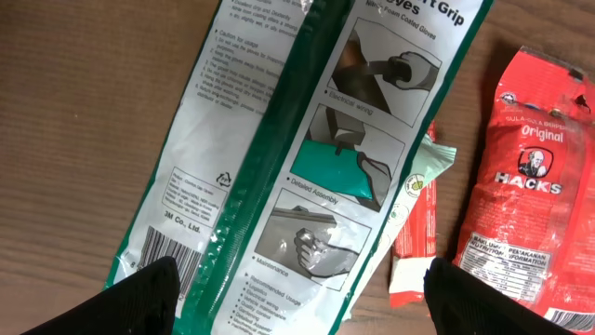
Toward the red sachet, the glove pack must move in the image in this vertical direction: down.
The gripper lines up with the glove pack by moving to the right.
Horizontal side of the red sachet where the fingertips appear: left
